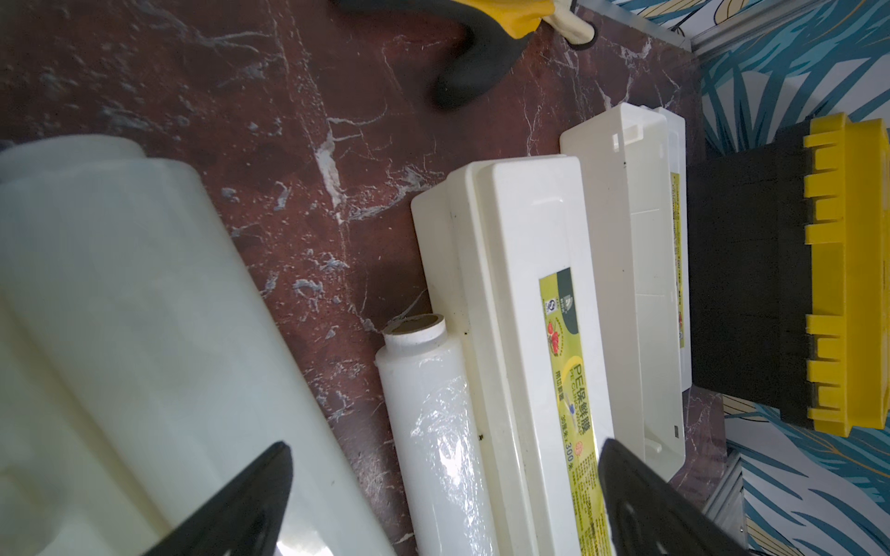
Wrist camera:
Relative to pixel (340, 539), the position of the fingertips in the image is higher.
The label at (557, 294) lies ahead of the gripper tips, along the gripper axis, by 0.10 m.
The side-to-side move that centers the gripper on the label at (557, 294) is 0.07 m to the right.
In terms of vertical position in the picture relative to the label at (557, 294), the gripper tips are further down.
